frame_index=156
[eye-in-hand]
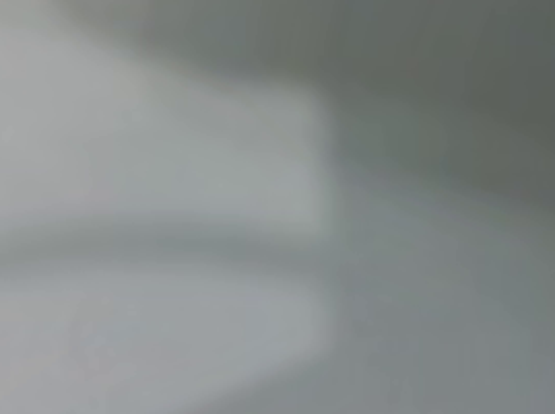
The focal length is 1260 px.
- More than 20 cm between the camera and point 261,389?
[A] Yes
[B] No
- [B]
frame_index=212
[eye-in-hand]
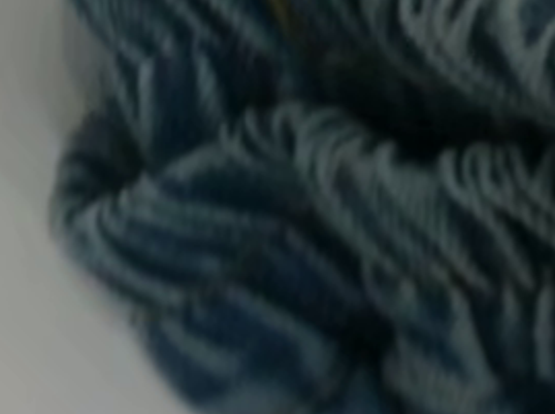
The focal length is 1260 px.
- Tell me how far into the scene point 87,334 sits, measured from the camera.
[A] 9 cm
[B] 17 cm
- [B]
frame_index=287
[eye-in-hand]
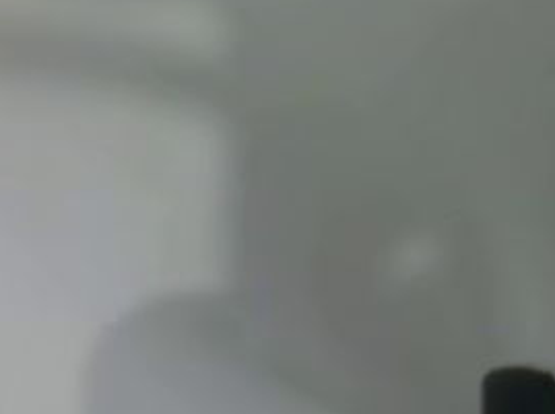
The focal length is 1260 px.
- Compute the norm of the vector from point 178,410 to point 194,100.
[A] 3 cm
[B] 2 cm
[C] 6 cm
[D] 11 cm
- [A]
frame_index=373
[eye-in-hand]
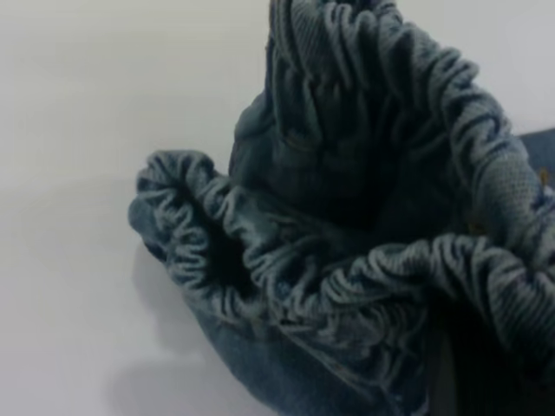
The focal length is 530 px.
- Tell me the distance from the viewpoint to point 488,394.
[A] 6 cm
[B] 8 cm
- [B]
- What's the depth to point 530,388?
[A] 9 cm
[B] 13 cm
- [A]
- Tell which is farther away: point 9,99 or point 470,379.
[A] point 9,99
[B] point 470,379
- [A]
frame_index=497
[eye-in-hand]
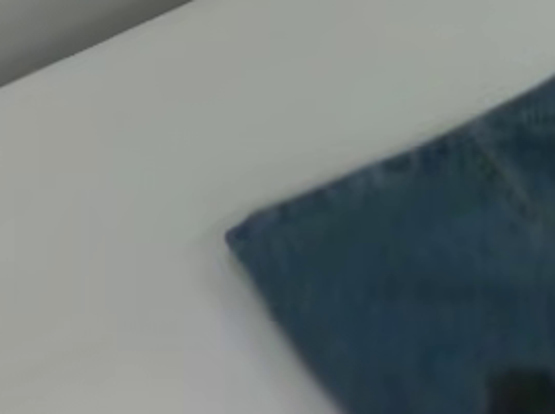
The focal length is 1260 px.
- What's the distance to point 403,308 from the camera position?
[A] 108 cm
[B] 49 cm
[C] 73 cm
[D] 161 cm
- [B]
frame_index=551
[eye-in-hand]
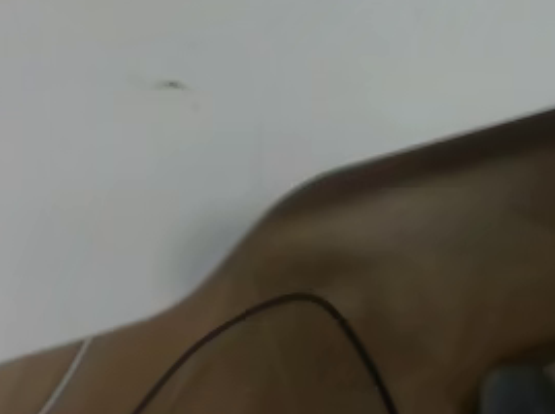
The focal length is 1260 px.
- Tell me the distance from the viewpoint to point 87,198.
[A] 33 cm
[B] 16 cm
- [A]
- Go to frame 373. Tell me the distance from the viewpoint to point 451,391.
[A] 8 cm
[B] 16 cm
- [A]
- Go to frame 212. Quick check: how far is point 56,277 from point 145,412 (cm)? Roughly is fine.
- 2 cm
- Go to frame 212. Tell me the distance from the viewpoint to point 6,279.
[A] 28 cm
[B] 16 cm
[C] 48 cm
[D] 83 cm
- [B]
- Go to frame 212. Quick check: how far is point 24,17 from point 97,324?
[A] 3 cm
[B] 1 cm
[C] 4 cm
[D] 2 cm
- [C]
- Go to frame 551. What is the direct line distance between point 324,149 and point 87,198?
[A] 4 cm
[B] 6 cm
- [B]
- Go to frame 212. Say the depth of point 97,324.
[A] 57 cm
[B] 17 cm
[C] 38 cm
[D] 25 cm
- [B]
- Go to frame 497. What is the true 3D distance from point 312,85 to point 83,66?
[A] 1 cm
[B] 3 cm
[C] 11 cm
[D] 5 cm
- [C]
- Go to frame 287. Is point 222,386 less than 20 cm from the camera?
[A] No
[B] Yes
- [B]
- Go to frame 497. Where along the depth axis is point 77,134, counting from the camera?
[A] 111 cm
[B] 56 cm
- [B]
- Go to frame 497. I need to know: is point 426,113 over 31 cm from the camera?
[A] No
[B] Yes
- [B]
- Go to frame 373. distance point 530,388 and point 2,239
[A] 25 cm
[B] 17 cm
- [A]
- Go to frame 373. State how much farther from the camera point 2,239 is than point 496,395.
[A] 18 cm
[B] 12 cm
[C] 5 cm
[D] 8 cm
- [A]
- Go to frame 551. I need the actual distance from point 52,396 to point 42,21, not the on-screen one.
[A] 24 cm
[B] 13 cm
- [B]
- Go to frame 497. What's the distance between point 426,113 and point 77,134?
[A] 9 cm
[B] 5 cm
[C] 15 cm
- [C]
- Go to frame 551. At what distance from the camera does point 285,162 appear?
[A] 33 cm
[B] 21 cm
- [A]
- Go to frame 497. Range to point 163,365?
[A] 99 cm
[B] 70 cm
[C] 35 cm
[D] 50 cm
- [D]
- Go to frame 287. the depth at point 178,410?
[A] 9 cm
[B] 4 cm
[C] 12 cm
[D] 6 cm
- [C]
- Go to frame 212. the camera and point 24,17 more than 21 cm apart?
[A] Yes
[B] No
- [B]
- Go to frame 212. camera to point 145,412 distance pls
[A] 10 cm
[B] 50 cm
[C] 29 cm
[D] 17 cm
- [D]
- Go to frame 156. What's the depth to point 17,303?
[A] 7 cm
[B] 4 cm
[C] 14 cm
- [C]
